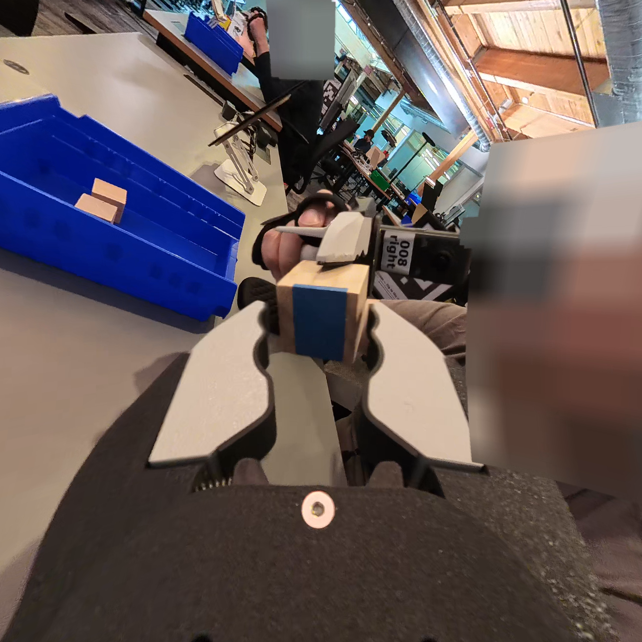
farther from camera (the white stand at (239, 174) vs the cube at (321, 314))	white stand
pixel (213, 184) z-depth (metres)	0.800
real distance the blue bin at (114, 264) to pixel (255, 247) (metres)	0.201
